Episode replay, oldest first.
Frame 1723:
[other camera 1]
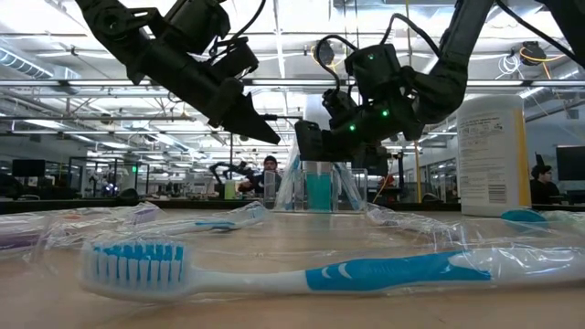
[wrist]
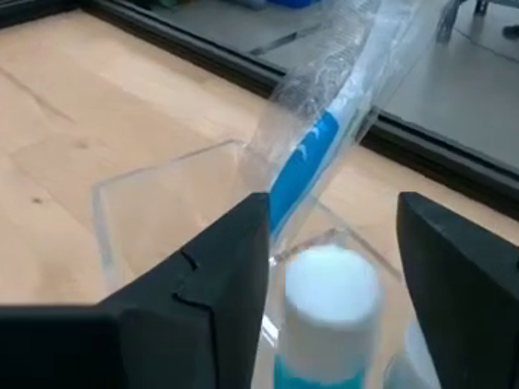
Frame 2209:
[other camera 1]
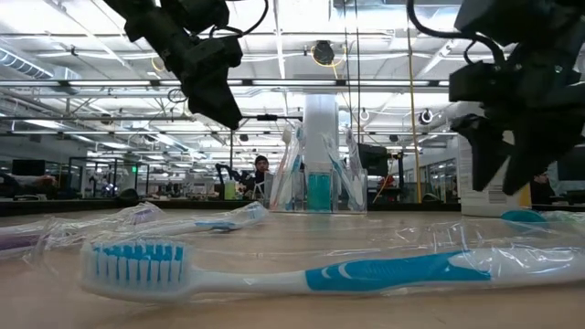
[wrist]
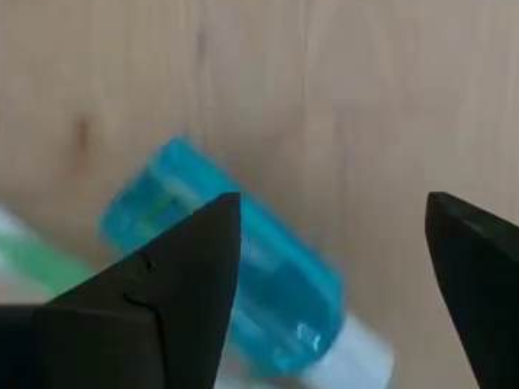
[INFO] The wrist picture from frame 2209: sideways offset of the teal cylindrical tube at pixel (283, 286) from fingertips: left by 1.2 cm
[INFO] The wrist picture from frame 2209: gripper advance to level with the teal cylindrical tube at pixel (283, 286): 1.1 cm
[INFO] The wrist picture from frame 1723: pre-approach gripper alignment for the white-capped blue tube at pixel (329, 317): left by 0.2 cm, down by 0.9 cm
